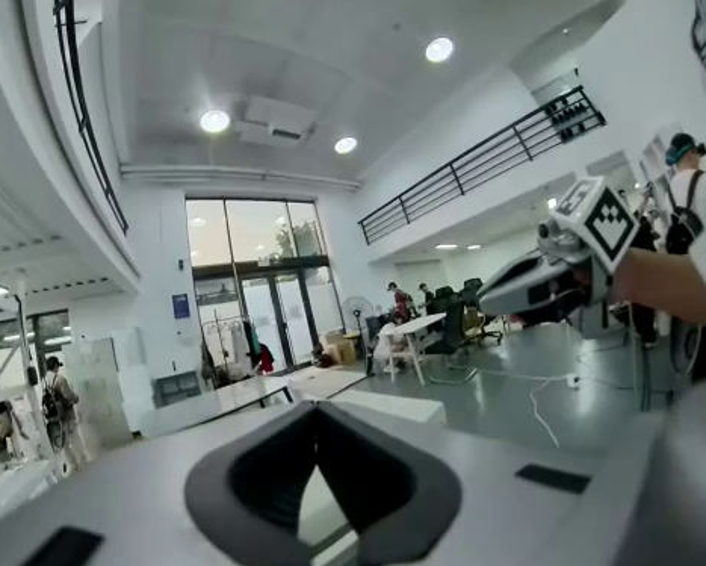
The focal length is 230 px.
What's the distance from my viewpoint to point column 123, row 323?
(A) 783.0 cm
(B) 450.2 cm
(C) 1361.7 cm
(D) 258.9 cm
D
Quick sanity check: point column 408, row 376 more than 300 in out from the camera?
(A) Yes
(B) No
B
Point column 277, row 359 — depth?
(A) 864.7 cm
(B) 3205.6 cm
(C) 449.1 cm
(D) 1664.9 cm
C
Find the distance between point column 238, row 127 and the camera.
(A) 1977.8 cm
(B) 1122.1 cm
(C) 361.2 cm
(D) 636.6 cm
C
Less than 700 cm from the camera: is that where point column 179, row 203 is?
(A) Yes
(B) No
A
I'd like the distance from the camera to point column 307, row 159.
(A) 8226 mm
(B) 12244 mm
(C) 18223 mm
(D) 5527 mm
D
